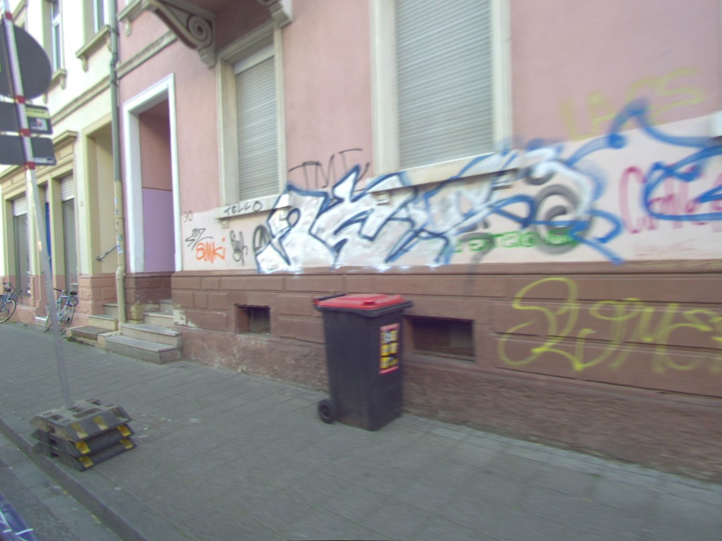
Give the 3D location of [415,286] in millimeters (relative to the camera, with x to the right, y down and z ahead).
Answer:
(463, 137, 3870)

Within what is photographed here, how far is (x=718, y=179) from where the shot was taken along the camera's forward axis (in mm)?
2653

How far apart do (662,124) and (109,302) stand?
924 cm

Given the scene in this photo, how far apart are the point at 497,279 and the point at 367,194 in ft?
4.93

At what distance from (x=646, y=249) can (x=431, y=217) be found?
1.55m

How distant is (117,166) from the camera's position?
24.6 ft

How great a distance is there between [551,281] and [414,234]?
1207mm

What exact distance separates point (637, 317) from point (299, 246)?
317 centimetres

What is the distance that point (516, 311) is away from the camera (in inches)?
131

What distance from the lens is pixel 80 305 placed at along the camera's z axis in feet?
29.0

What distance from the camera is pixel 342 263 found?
4.52 meters

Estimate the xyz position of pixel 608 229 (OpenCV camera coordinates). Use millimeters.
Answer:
(1621, -263, 3014)

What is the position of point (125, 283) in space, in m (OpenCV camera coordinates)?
(-3.97, 0.21, 7.45)

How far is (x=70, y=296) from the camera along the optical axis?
942 cm

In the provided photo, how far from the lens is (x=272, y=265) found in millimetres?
5140

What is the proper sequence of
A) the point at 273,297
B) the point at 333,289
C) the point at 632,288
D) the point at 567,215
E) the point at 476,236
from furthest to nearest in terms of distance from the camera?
the point at 273,297 → the point at 333,289 → the point at 476,236 → the point at 567,215 → the point at 632,288

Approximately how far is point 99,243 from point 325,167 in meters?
6.28

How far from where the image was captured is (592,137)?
3.07 meters

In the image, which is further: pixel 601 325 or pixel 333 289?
pixel 333 289

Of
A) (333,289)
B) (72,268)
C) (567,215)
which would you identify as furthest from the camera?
(72,268)

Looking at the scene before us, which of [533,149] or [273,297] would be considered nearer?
[533,149]

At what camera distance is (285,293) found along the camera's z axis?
492 cm

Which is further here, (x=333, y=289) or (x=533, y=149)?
(x=333, y=289)
